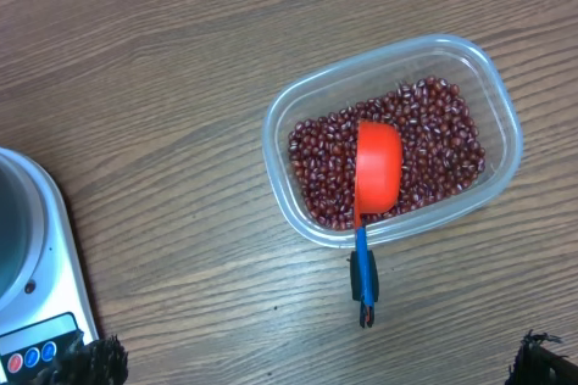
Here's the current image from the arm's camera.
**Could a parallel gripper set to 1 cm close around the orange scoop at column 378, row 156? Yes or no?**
No

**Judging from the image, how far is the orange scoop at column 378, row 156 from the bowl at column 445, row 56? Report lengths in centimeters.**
8.5 cm

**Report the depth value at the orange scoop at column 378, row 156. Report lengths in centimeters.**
25.0 cm

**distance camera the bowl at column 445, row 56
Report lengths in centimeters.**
26.5 cm

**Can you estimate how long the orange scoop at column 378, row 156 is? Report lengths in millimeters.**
58 mm

